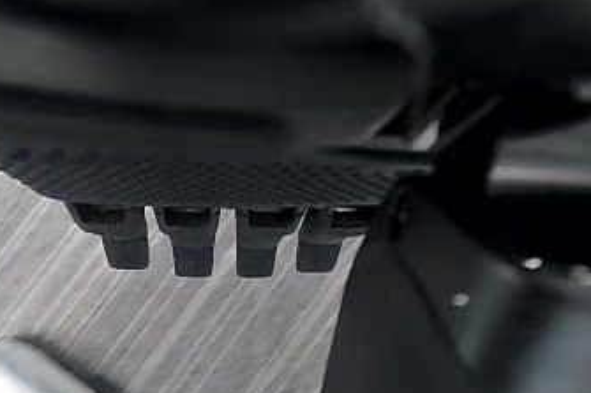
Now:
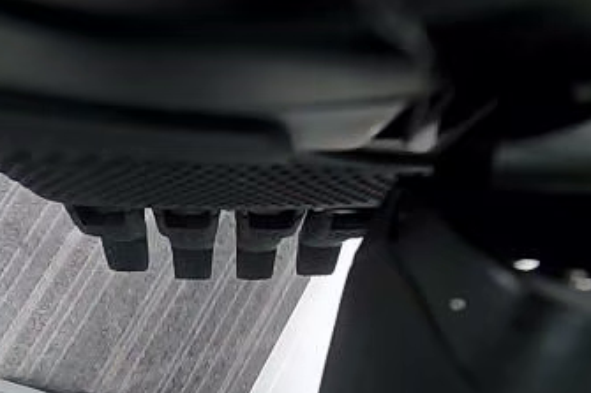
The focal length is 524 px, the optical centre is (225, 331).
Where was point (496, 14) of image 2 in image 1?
on the gripper
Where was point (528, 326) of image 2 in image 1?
on the gripper
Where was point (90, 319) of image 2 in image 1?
[242, 345]
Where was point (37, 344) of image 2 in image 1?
[188, 364]
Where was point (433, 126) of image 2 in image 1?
on the gripper
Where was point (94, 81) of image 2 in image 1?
on the gripper
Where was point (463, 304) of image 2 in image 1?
on the gripper
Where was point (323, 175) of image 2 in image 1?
on the gripper
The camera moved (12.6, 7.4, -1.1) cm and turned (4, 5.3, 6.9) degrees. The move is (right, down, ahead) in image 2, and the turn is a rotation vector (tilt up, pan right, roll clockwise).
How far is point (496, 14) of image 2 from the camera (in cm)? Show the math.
Match in image 1: it moves with the camera, so can't triangulate
Estimated depth ≈ 4.3 cm
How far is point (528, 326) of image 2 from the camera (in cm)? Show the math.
Match in image 1: it moves with the camera, so can't triangulate
Estimated depth ≈ 4.5 cm
